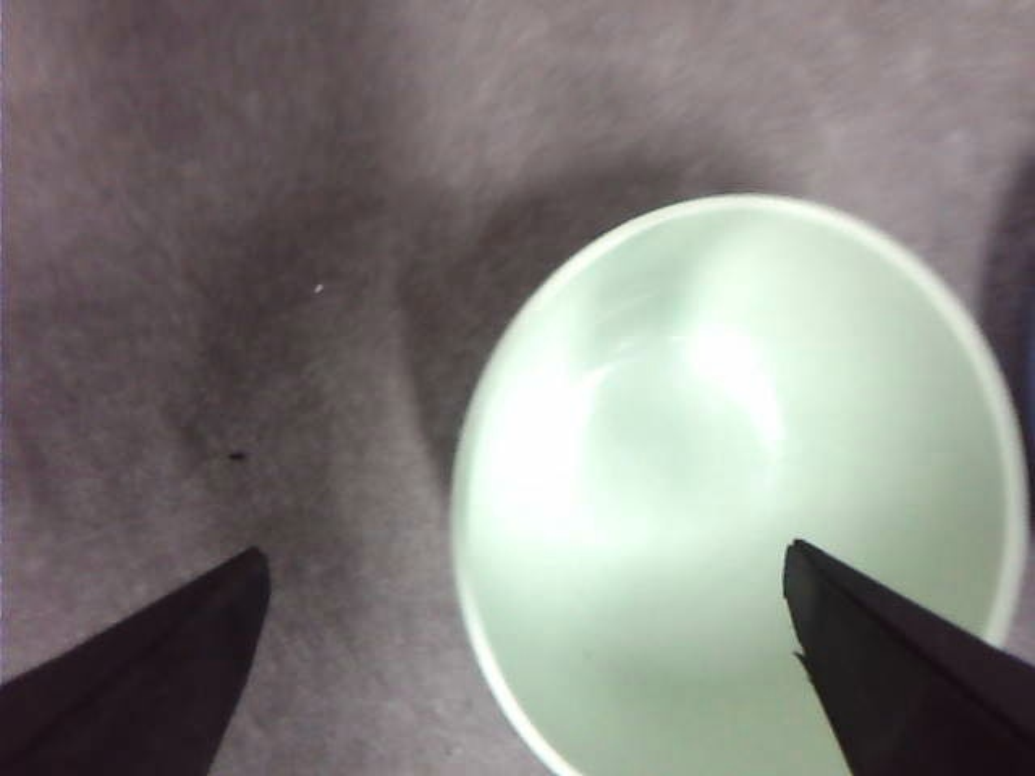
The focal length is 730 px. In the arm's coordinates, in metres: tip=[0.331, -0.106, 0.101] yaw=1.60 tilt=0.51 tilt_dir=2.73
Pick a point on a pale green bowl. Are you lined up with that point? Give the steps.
Pale green bowl: at (741, 375)
Spot straight below the gripper: (489, 537)
Gap right in the picture ≈ 0.079 m
Gap up in the picture ≈ 0.042 m
Picture right, in the arm's axes = (cos(yaw), sin(yaw)) = (cos(1.60), sin(1.60)) = (-0.029, 1.000)
Picture up, in the arm's axes = (-sin(yaw), cos(yaw)) = (-1.000, -0.029)
Move = gap right × picture right + gap up × picture up = 0.079 × (-0.029, 1.000) + 0.042 × (-1.000, -0.029) = (-0.044, 0.078) m
Target = tip + move = (0.331, -0.106) + (-0.044, 0.078) = (0.287, -0.028) m
Distance to move = √((-0.044)² + 0.078²) = 0.090 m
Lined up (within 0.02 m)? 0.090 ≥ 0.02, so no
